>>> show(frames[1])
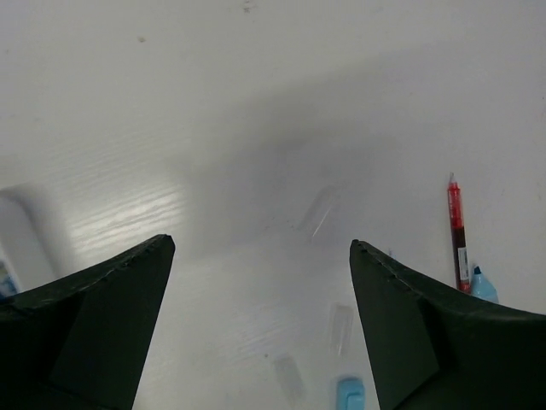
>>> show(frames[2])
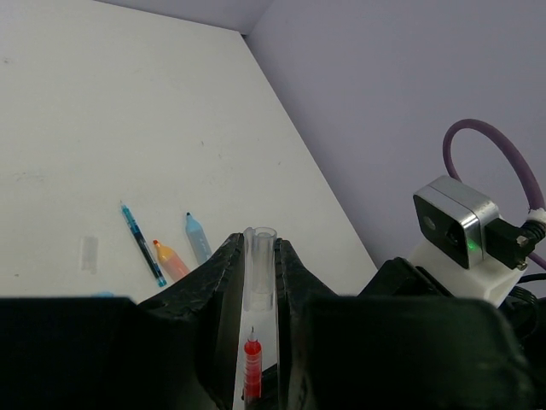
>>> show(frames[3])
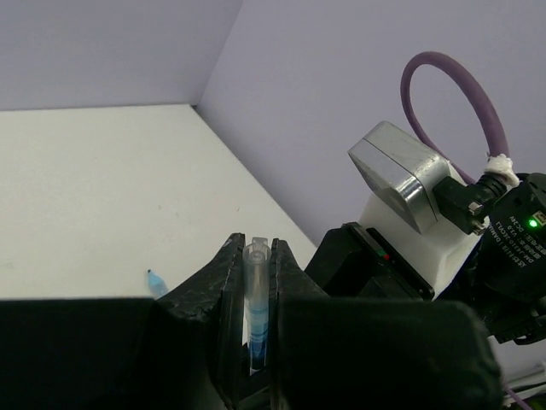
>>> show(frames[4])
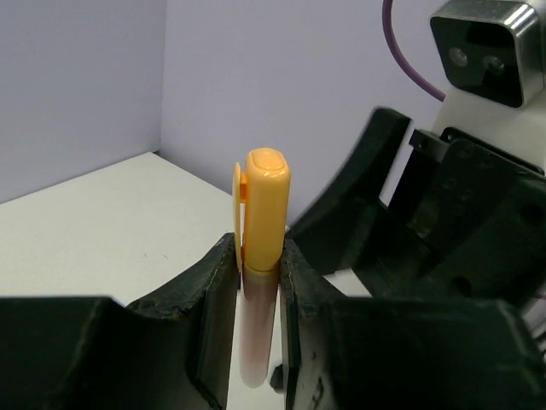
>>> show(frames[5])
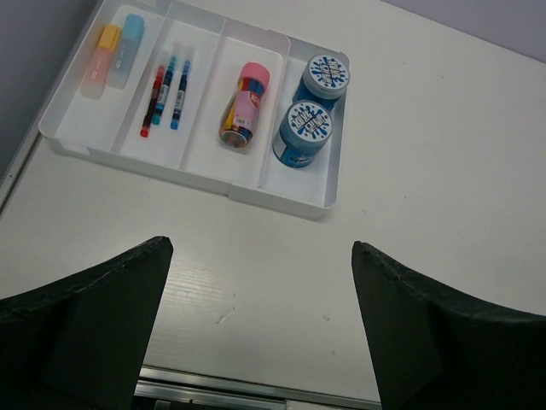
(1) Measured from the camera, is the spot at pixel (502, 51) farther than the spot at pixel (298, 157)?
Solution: yes
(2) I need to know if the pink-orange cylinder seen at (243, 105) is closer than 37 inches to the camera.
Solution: yes
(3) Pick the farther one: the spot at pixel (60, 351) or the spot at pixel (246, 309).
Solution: spot at pixel (246, 309)
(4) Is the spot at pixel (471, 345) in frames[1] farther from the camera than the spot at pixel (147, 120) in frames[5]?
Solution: no
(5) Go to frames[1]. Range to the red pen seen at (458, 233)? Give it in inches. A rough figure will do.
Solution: 11
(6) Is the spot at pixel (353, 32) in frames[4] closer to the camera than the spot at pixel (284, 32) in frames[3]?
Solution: yes
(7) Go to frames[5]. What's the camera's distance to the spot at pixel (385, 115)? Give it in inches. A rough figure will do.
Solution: 22
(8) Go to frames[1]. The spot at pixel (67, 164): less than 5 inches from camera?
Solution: no
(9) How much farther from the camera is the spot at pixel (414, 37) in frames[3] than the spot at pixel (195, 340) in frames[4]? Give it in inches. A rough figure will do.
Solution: 21
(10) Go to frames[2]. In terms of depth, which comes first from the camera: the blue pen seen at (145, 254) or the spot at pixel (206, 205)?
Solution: blue pen seen at (145, 254)
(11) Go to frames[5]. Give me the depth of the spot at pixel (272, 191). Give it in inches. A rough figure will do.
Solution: 18
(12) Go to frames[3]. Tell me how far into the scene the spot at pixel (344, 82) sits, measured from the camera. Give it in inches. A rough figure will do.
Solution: 28
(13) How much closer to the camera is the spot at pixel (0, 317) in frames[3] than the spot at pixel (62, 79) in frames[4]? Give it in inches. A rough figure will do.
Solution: 24
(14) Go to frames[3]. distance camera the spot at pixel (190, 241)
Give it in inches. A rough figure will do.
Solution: 25
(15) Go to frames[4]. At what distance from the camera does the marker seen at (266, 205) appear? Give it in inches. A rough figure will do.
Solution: 4
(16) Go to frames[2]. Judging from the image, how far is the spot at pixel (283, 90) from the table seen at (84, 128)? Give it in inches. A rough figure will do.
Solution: 20
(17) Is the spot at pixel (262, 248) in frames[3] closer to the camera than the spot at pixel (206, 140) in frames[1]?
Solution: yes
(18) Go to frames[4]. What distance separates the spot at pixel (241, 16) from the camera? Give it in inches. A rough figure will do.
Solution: 28
